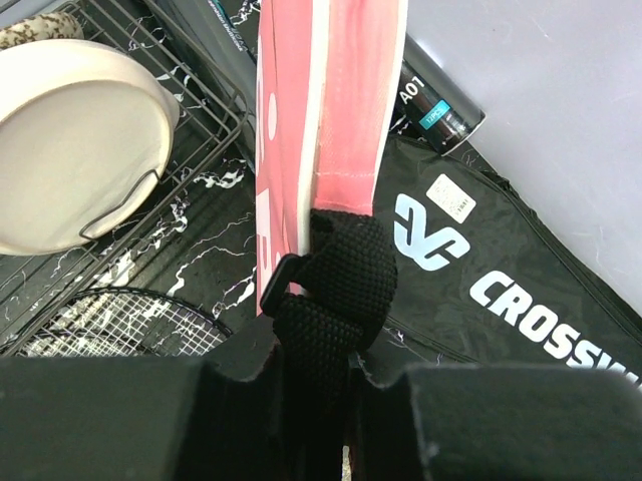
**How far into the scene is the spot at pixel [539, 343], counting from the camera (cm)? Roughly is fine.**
About 51 cm

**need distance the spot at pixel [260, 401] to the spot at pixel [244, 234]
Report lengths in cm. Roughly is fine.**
About 37 cm

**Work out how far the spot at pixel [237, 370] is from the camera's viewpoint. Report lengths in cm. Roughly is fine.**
About 7 cm

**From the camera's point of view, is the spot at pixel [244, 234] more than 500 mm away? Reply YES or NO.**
NO

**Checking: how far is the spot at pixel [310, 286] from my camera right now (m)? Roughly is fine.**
About 0.09 m

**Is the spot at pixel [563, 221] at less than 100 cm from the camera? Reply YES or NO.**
YES

